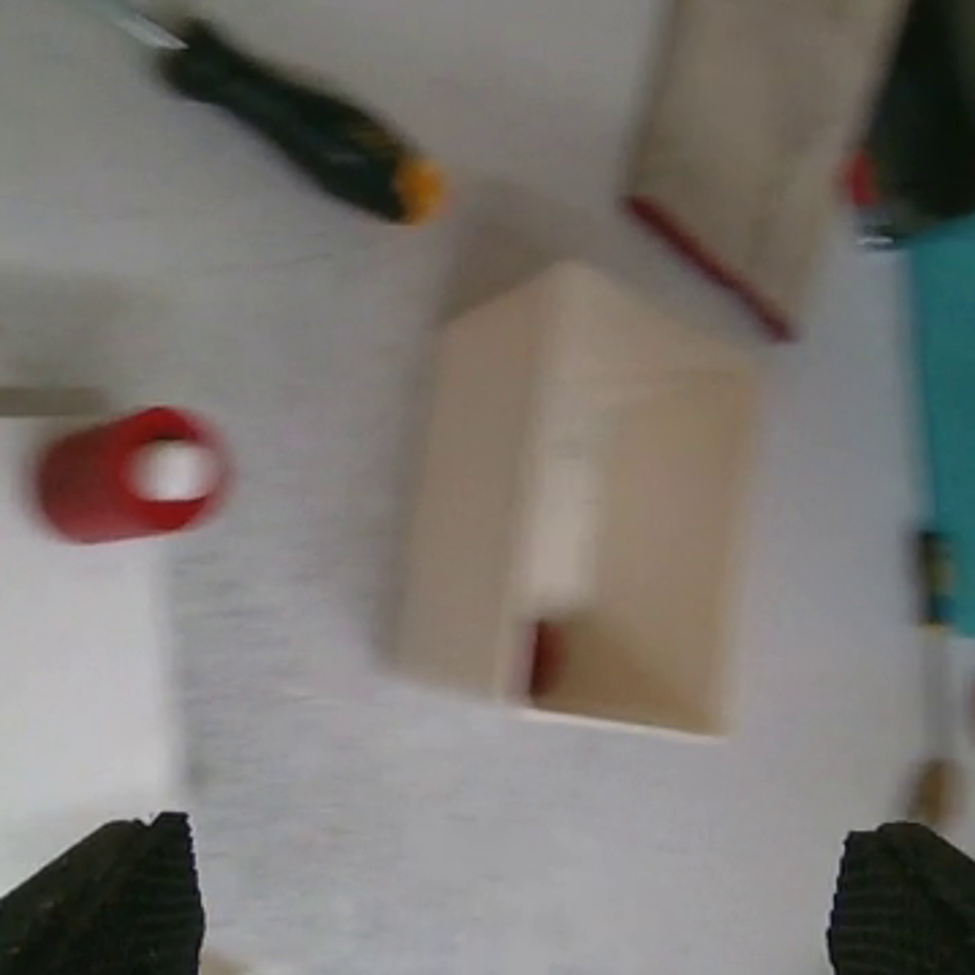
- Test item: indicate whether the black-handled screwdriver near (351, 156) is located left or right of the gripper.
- left
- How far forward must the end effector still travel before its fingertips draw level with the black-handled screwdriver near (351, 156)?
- 0.280 meters
